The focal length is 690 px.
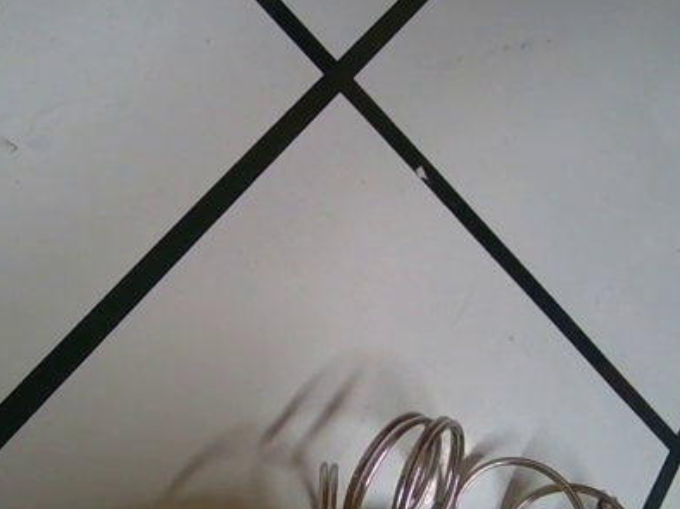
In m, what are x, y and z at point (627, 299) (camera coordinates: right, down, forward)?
(0.058, 0.009, 0.140)

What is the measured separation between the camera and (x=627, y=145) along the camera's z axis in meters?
0.150

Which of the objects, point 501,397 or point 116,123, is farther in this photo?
point 501,397

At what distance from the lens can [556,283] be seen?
0.435ft

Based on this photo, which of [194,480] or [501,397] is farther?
[501,397]

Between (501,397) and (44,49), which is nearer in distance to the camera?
(44,49)

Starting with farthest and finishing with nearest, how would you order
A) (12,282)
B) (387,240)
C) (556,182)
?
1. (556,182)
2. (387,240)
3. (12,282)

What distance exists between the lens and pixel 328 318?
0.357 feet

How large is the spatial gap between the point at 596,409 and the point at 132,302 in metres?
0.089

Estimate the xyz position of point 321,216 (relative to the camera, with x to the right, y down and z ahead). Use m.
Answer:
(-0.003, -0.006, 0.112)

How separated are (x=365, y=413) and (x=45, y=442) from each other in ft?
0.157

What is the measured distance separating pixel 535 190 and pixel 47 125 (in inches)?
3.49

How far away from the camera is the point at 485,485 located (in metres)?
0.116

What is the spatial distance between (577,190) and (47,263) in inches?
3.98

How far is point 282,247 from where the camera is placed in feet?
0.354

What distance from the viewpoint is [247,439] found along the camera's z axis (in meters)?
0.099

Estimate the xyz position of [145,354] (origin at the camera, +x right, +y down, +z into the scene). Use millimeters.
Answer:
(-27, 14, 95)

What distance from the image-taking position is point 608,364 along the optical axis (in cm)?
13.5

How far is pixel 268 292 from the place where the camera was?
4.14 inches

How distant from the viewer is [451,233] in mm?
123

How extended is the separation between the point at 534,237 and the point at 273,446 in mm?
65

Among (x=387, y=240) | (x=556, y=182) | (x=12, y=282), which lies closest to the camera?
(x=12, y=282)

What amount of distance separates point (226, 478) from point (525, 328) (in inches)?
2.44
